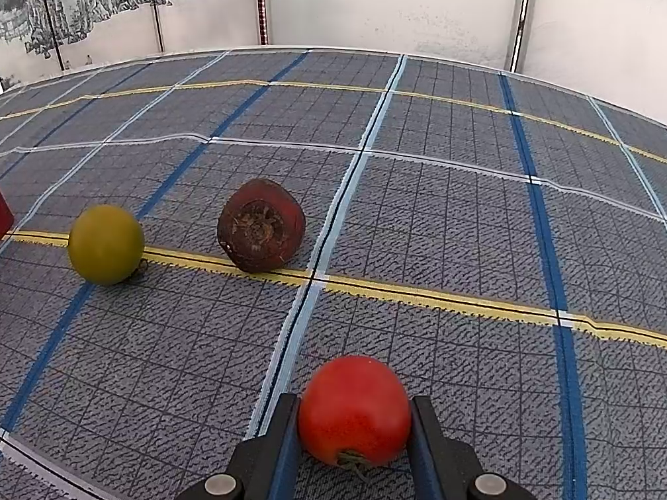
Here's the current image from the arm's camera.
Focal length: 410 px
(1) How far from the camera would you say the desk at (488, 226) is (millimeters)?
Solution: 190 millimeters.
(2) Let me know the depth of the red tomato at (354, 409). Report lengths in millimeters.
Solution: 100 millimeters.
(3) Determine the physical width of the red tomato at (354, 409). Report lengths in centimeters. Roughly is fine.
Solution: 3 centimeters.
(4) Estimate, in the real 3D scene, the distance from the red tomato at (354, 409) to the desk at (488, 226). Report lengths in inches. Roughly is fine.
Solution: 5 inches.
